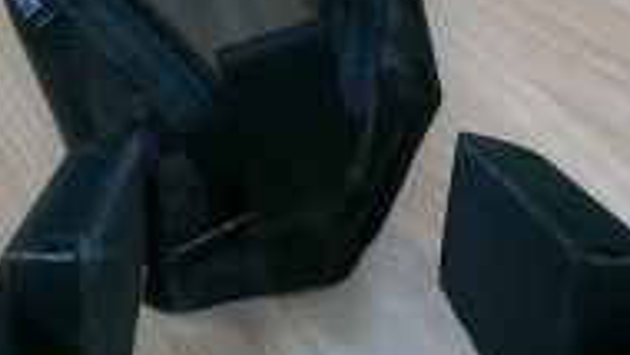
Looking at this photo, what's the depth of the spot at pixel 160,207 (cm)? 12
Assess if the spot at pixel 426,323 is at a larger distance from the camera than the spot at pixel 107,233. Yep
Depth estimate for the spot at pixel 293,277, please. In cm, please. 17
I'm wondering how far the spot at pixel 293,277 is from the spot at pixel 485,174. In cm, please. 8
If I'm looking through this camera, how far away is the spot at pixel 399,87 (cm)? 14
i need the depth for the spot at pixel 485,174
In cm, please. 9
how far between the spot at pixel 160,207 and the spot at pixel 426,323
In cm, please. 8
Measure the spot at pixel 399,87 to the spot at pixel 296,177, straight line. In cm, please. 3
